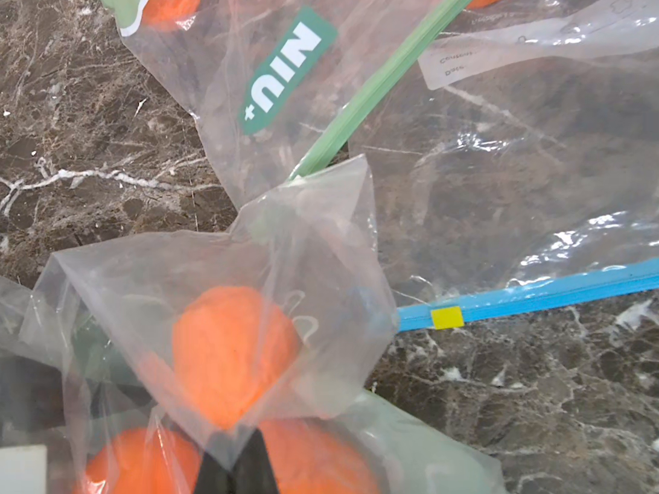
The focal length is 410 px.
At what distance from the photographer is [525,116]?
0.284m

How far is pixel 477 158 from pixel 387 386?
0.142m

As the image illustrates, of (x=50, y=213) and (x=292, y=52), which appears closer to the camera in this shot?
(x=292, y=52)

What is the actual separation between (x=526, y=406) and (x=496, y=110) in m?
0.164

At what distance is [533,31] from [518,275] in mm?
155

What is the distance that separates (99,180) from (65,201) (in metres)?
0.032

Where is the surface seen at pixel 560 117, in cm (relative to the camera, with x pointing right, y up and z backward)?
(13.6, 7.5, -28.3)

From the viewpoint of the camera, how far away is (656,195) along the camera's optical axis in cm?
27.1

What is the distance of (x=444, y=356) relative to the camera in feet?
0.827

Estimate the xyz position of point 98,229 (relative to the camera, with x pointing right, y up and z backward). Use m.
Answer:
(-0.174, 0.012, -0.275)

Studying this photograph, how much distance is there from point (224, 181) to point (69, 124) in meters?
0.155

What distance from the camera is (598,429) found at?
24.4 centimetres

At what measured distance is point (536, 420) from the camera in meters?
0.245

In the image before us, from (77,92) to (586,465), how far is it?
41.2 centimetres

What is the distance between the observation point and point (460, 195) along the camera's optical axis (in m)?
0.274

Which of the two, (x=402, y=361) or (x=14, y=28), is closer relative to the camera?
(x=402, y=361)

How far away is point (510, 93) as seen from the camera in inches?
11.36

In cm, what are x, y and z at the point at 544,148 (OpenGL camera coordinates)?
(12.4, 5.7, -27.9)

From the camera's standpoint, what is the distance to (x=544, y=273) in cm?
26.2

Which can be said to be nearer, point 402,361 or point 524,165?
point 402,361

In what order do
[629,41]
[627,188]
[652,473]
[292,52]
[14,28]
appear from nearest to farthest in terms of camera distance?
[292,52] < [652,473] < [627,188] < [629,41] < [14,28]

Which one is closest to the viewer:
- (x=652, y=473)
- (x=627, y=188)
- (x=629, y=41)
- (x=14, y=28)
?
(x=652, y=473)

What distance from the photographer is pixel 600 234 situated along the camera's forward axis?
0.874 feet
